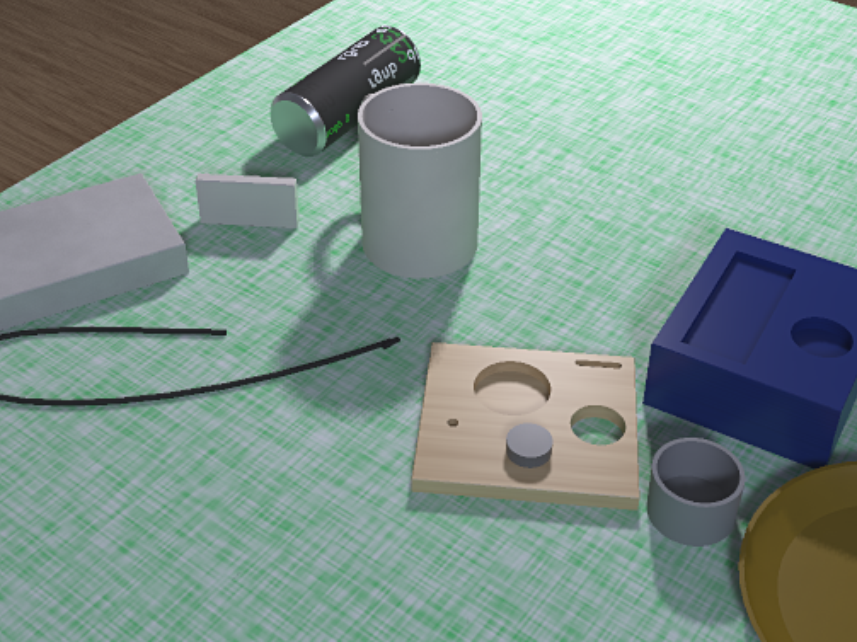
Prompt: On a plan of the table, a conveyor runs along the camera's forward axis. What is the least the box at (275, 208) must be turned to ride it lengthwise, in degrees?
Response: Approx. 85 degrees.

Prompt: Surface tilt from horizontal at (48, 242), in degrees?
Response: Approx. 0 degrees.

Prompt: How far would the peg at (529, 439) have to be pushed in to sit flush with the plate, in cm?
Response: Approx. 0.9 cm.

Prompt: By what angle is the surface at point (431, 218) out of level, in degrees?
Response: Approx. 90 degrees.

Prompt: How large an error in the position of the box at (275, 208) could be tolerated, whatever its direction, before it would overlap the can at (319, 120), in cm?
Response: Approx. 6.9 cm.

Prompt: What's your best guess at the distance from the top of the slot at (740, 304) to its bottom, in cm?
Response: Approx. 0.5 cm.

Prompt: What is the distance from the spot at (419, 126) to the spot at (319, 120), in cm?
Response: Approx. 9.9 cm.

